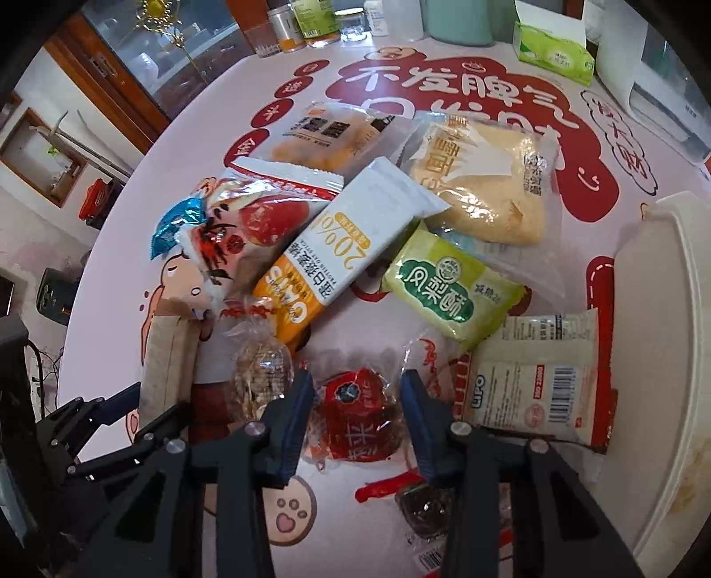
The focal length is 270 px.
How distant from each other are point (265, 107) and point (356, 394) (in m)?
0.351

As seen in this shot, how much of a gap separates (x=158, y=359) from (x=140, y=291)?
0.120m

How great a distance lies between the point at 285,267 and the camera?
15.0cm

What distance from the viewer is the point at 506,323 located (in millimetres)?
123

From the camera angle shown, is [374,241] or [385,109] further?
[385,109]

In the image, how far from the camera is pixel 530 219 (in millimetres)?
127

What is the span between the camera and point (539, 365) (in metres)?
0.106

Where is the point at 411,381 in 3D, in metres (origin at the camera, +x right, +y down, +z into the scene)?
(0.022, 0.030, 0.105)

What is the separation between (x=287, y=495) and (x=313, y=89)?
41.2cm

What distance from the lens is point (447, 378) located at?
14.0 centimetres

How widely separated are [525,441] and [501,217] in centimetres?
11.7

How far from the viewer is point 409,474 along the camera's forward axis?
128 millimetres

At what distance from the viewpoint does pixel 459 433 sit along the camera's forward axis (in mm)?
73

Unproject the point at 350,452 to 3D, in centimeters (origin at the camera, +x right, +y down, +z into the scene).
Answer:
(-0.3, 6.9, 11.5)

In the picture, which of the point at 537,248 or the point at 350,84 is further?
the point at 350,84

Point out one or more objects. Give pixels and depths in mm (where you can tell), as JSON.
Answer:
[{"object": "clear wrapper", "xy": [355, 418]}, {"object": "green tissue box", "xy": [551, 53]}, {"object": "dark candy", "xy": [422, 507], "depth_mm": 107}, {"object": "clear-wrapped nut cake", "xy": [262, 369]}, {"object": "white tray", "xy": [657, 355]}, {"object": "green pastry pack", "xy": [449, 289], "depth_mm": 129}]

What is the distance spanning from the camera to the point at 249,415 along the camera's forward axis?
132mm

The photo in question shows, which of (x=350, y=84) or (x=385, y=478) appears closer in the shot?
(x=385, y=478)
